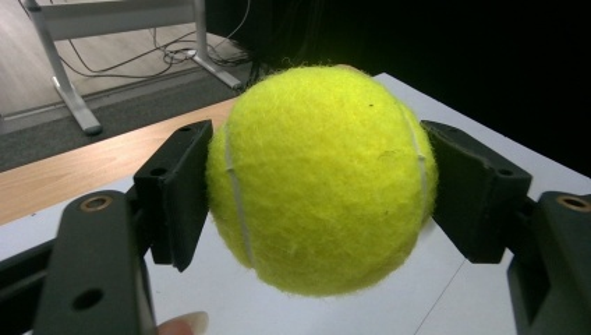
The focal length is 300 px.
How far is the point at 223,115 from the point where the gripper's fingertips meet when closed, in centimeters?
39.6

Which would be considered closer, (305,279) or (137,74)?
(305,279)

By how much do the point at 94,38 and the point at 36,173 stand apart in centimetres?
227.0

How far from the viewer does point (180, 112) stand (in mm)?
1611

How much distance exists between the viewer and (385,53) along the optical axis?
1.380 metres

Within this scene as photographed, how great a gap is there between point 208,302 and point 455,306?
0.219m

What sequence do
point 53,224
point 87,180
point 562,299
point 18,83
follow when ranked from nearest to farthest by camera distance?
point 562,299 < point 53,224 < point 87,180 < point 18,83

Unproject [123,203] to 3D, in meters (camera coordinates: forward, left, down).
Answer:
(0.073, 0.042, 0.009)

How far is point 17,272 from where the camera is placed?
0.066m

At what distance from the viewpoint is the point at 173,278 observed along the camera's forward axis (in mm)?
255

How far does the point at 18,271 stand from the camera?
0.217 feet

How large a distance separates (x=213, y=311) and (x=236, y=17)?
6.704ft

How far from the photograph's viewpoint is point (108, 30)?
1.486 m

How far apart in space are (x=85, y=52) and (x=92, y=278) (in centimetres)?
242.6

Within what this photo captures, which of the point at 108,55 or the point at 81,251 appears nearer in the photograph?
the point at 81,251

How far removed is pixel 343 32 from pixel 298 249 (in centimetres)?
161.0

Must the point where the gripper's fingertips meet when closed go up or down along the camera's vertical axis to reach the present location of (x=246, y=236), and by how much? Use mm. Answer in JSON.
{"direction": "down", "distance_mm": 24}

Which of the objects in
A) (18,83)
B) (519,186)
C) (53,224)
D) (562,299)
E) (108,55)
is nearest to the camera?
(562,299)

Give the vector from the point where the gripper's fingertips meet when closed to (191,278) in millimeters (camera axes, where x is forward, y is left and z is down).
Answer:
(150, 93, 99)

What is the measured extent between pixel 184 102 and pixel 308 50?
0.740 m

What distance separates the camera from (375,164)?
3.00 inches

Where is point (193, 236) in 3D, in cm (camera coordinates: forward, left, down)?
(8.8, 3.0, 2.0)

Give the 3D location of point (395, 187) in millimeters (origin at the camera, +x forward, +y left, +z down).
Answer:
(78, -26, 5)

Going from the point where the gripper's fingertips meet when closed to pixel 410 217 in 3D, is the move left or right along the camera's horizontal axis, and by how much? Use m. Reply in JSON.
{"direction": "right", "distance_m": 0.026}

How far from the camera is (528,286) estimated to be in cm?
7.1

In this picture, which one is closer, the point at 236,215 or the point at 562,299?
the point at 562,299

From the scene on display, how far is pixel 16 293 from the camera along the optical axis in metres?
0.064
